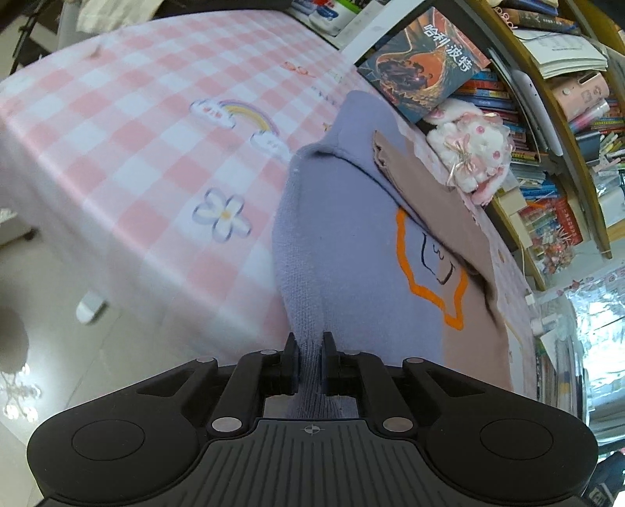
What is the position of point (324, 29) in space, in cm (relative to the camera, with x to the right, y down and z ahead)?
(2.6, -54.5, 49.8)

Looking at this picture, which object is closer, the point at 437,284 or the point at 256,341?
the point at 256,341

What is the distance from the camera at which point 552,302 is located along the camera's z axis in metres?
0.74

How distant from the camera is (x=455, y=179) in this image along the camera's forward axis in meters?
0.54

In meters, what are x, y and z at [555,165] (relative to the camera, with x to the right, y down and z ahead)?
(0.720, -0.308, 0.605)

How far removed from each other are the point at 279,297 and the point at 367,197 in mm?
142

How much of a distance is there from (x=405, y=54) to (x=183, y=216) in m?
0.54

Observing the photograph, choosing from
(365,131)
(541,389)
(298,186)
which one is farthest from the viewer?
(541,389)

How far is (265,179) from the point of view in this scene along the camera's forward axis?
0.22 m

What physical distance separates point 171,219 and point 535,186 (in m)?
0.86

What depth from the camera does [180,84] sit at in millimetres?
198

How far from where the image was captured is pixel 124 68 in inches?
6.51

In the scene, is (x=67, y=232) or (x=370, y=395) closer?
(x=370, y=395)

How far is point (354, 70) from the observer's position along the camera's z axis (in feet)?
1.57

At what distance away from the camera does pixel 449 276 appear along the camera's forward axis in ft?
1.03

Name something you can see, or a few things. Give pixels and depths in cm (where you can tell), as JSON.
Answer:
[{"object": "floor", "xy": [47, 351]}, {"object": "pink checked tablecloth", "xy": [129, 163], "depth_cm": 14.9}, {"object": "knit sweater", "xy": [351, 249], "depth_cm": 22.1}]

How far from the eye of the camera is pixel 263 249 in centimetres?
19.0

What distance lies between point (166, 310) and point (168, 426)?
0.12m
